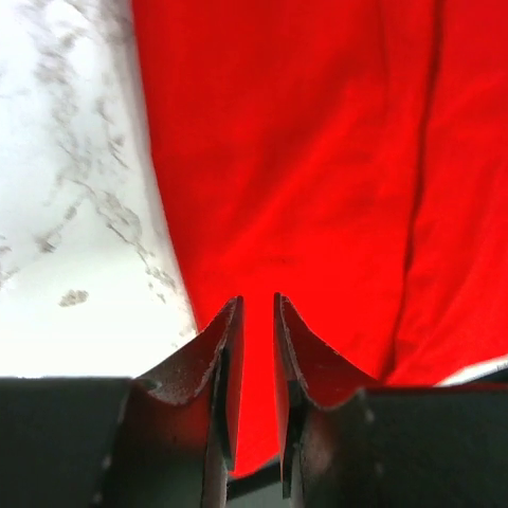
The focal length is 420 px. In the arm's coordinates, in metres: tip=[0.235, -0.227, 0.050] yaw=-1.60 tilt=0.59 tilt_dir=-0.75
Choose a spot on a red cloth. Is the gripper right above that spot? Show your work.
Red cloth: at (368, 159)
Spot straight below the gripper: (219, 260)
Offset right in the image ~ 0.071 m
Offset up in the image ~ 0.039 m
Image right, in the arm's axes = (cos(yaw), sin(yaw)) = (cos(-1.60), sin(-1.60)) = (-0.029, -1.000)
Image up, in the arm's axes = (-sin(yaw), cos(yaw)) = (1.000, -0.029)
Move = offset right * image right + offset up * image up = 0.071 * (-0.029, -1.000) + 0.039 * (1.000, -0.029) = (0.037, -0.072) m
New position = tip + move = (0.235, -0.227) + (0.037, -0.072) = (0.272, -0.299) m
Length of the move = sqrt(0.037**2 + (-0.072)**2) = 0.081 m
Lined up (within 0.02 m)? 0.081 >= 0.02, so no
